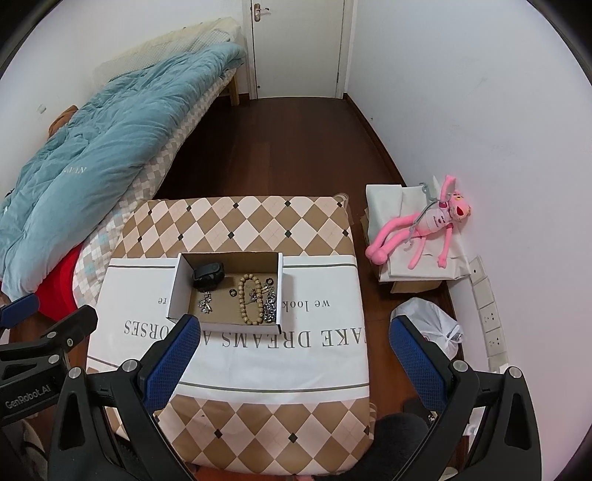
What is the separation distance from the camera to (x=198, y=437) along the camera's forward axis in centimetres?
25.8

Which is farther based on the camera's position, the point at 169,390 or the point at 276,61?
the point at 276,61

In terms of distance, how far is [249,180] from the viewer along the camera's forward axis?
1.217 metres

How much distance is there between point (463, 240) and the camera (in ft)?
2.213

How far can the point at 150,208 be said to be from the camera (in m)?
0.510

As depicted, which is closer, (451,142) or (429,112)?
(451,142)

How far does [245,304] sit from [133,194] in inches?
19.71

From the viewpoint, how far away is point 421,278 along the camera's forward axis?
0.688 m

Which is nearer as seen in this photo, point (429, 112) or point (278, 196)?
point (278, 196)

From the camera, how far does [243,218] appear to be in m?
0.490

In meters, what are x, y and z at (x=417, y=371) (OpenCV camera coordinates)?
(0.051, 0.050, 0.076)

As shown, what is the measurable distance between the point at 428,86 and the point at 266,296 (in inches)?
42.00

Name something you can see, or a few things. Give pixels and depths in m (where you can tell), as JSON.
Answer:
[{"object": "checkered table", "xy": [241, 222], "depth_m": 0.484}, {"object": "wooden bead bracelet", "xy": [250, 300]}, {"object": "pink plush toy", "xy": [426, 226], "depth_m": 0.732}, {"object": "silver chain", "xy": [270, 307]}, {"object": "door", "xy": [296, 44]}, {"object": "blue quilt", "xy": [93, 163]}]

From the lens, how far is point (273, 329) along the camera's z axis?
326 mm

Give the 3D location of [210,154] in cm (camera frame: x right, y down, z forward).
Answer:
(-56.0, -65.0, 135.6)

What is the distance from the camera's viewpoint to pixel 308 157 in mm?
1333

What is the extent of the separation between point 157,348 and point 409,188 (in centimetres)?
99.8

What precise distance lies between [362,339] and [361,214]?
2.749 feet
